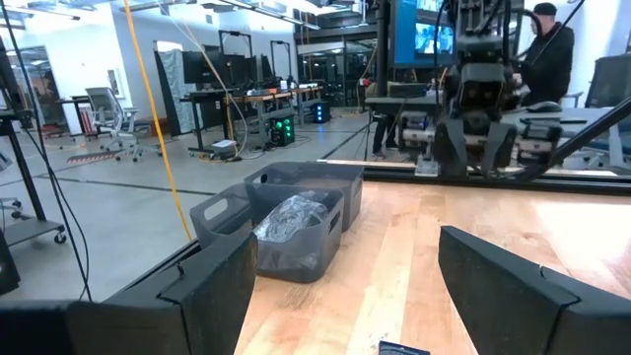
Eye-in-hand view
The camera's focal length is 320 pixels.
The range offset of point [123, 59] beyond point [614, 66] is 2.0 m.
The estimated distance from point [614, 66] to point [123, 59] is 5.9 m.
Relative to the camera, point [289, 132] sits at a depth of 4.5 m.
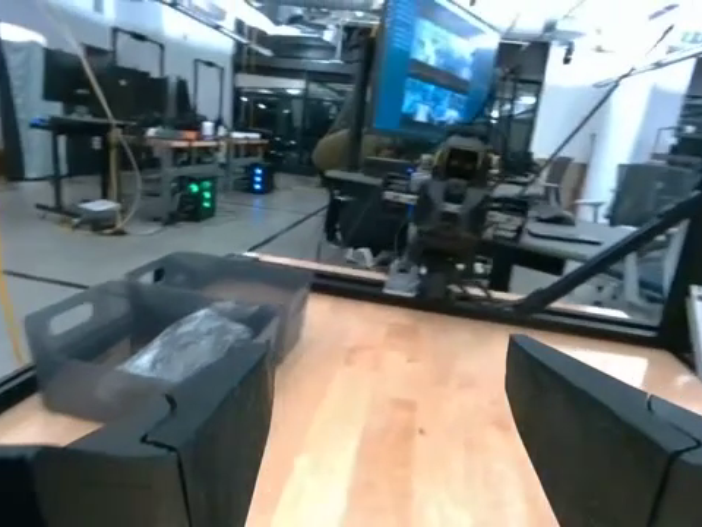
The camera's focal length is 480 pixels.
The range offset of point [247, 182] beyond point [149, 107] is 0.8 m.
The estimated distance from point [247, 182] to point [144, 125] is 1.3 m.
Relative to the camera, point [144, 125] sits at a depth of 4.4 m.
